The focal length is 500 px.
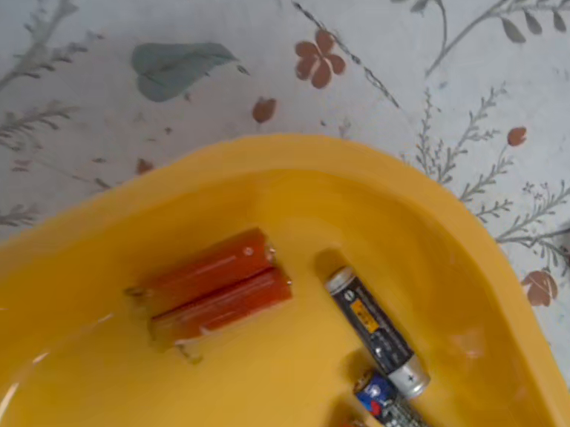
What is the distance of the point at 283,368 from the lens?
0.150 metres

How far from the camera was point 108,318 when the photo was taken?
15.4 centimetres

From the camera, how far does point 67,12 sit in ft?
0.534

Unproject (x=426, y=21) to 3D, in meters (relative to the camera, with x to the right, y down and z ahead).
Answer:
(0.045, -0.057, 0.156)

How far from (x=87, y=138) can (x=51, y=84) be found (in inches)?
0.75

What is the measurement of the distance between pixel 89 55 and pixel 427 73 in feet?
0.344

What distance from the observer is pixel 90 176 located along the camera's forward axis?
0.525 ft

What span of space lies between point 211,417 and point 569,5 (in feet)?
0.540

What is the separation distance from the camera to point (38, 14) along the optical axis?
0.163 meters

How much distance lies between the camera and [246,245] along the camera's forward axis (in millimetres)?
149

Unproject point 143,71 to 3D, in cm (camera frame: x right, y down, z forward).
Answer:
(-4.3, -4.1, 16.1)

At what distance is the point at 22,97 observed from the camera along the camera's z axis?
16.3cm

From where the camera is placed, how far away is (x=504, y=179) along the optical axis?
0.153m

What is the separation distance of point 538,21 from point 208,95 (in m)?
0.107

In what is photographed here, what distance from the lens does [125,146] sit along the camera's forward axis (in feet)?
0.525

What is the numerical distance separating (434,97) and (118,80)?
0.322 feet

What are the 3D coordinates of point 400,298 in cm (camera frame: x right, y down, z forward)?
(3.6, 2.5, 15.0)
